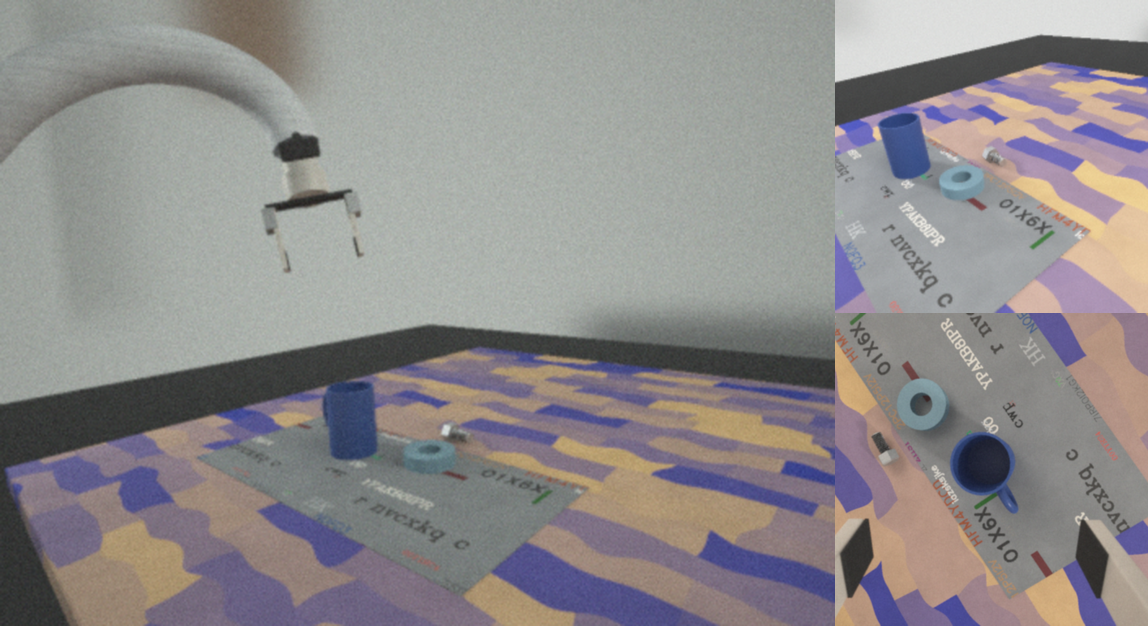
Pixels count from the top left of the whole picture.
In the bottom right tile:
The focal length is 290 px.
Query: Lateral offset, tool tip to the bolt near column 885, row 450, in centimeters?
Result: Left 12.8 centimeters.
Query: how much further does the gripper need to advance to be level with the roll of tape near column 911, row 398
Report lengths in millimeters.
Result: 293 millimeters.
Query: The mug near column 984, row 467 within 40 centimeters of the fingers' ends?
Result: Yep.
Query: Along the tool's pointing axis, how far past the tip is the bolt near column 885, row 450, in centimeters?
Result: 27.9 centimeters.
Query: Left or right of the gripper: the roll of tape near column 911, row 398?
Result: Left.
